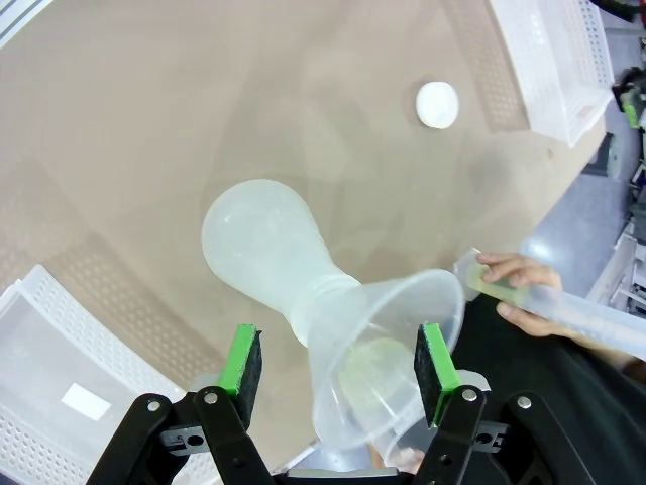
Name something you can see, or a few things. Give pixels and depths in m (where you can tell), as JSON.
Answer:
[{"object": "funnel", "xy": [389, 340], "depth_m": 0.200}, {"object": "flask", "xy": [258, 243]}, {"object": "worktop", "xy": [152, 112], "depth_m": 0.266}]

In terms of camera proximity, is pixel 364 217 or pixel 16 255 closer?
pixel 16 255

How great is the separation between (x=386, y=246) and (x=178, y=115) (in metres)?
0.262

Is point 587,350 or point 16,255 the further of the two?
point 587,350

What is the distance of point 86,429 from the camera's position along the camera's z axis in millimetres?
320

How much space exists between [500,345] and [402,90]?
36.9 cm

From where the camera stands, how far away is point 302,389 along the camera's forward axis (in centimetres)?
43.6

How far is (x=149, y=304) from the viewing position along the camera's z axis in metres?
0.317

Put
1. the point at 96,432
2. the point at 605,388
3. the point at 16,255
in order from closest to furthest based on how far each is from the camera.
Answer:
the point at 16,255
the point at 96,432
the point at 605,388

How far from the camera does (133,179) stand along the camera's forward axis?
0.907 ft

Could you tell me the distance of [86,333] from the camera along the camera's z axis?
254 millimetres

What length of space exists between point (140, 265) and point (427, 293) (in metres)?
0.253

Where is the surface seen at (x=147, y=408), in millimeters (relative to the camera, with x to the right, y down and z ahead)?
(-51, 46, 89)

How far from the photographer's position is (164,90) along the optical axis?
10.37 inches

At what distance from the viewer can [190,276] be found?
1.072 ft

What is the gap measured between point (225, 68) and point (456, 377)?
0.949 feet

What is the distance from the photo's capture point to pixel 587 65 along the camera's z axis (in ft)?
1.465

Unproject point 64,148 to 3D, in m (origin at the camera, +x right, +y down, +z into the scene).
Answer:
(-0.216, -0.082, 0.240)
